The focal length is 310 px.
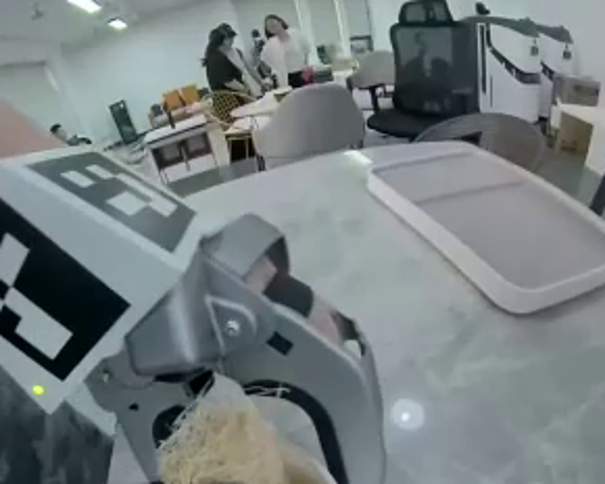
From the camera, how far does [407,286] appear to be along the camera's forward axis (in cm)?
33.6

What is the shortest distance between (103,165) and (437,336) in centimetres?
28.5

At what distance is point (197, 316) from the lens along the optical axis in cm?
9.0

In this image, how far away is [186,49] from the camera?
467.2 centimetres

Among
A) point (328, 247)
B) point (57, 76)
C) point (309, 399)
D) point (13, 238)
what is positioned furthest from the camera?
point (57, 76)

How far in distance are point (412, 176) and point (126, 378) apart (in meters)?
0.494

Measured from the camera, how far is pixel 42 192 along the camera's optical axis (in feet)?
0.219

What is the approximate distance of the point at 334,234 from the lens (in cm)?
42.4

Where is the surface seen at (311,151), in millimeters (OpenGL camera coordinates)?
(44, 352, -1289)

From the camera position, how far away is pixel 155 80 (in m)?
4.734

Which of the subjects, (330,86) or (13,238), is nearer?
(13,238)

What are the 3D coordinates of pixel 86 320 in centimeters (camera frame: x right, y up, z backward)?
(-6.4, -2.1, -7.8)

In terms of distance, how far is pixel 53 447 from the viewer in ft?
0.768

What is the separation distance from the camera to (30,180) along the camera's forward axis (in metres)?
0.065

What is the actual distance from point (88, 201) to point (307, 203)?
43.5cm

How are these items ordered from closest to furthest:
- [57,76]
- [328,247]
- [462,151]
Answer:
[328,247] < [462,151] < [57,76]

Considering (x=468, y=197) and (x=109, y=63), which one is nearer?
(x=468, y=197)

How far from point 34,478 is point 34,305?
1.117 ft

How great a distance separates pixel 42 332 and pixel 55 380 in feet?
0.073

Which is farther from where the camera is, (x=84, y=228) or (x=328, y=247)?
(x=328, y=247)

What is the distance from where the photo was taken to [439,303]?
0.315 meters

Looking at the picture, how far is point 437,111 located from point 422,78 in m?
0.257

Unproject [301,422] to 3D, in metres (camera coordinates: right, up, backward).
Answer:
(0.006, -0.134, -0.217)
